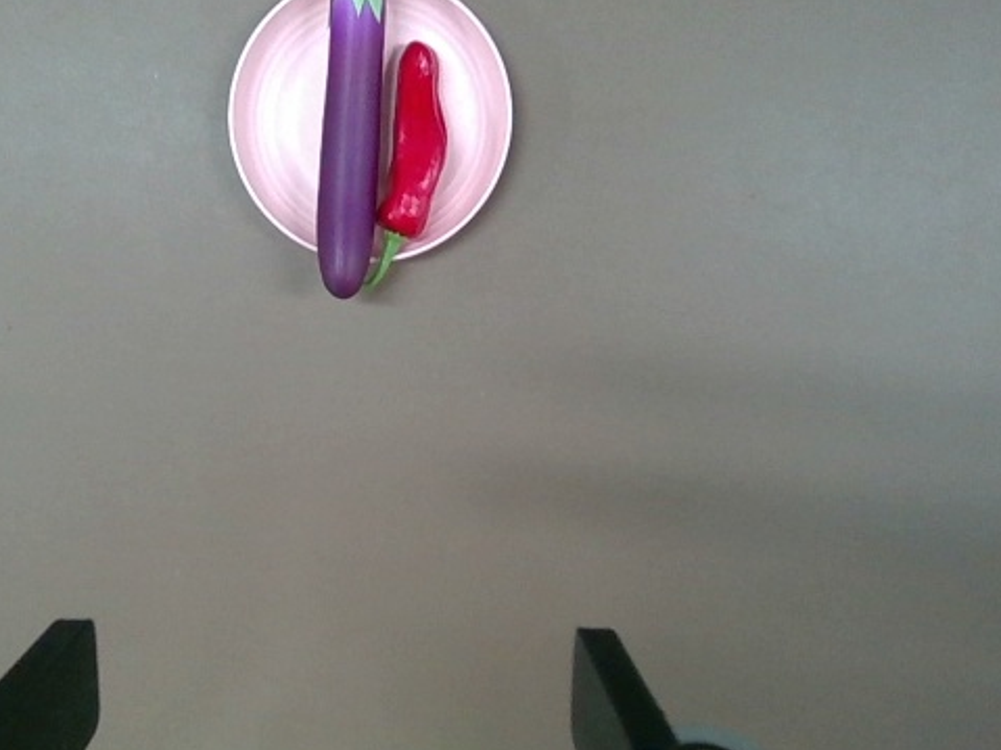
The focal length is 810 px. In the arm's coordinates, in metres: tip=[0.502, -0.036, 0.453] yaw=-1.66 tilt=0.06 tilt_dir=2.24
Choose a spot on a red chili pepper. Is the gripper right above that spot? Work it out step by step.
Red chili pepper: pixel (418, 124)
Going straight down, the gripper lands at: (402, 369)
Error right in the picture: about 0.015 m
Error up in the picture: about 0.175 m
Picture right, in the arm's axes = (cos(yaw), sin(yaw)) = (cos(-1.66), sin(-1.66)) = (-0.089, -0.996)
Picture up, in the arm's axes = (-sin(yaw), cos(yaw)) = (0.996, -0.089)
Move = error right * picture right + error up * picture up = 0.015 * (-0.089, -0.996) + 0.175 * (0.996, -0.089) = (0.173, -0.031) m
New position = tip + move = (0.502, -0.036) + (0.173, -0.031) = (0.675, -0.067) m
Distance to move = sqrt(0.173^2 + (-0.031)^2) = 0.176 m
Lined up (within 0.02 m)? 0.176 >= 0.02, so no
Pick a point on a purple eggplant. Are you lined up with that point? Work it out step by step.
Purple eggplant: pixel (350, 134)
Going straight down, the gripper lands at: (402, 369)
Error right in the picture: about -0.030 m
Error up in the picture: about 0.166 m
Picture right, in the arm's axes = (cos(yaw), sin(yaw)) = (cos(-1.66), sin(-1.66)) = (-0.089, -0.996)
Picture up, in the arm's axes = (-sin(yaw), cos(yaw)) = (0.996, -0.089)
Move = error right * picture right + error up * picture up = -0.030 * (-0.089, -0.996) + 0.166 * (0.996, -0.089) = (0.168, 0.015) m
New position = tip + move = (0.502, -0.036) + (0.168, 0.015) = (0.670, -0.021) m
Distance to move = sqrt(0.168^2 + 0.015^2) = 0.169 m
Lined up (within 0.02 m)? 0.169 >= 0.02, so no
